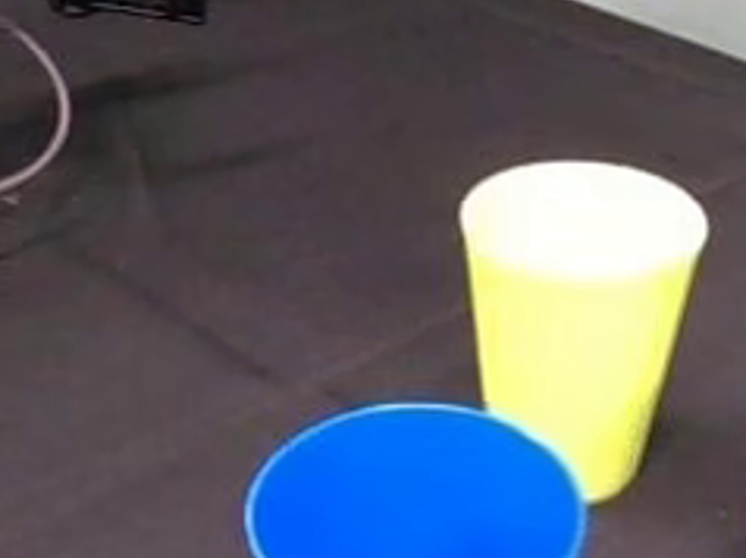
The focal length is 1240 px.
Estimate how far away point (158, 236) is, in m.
0.482
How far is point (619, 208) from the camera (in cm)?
34.4
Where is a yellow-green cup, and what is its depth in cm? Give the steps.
Position in the image: (581, 321)
Edge pixels: (467, 295), (676, 353)
Span in pixels = √((676 - 467)² + (353 - 295)²) = 217 px
True span ≈ 5.7 cm
Distance from the camera = focal length · true span / span in pixels = 1240 · 5.7 / 217 = 32.6 cm
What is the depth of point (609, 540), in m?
0.343
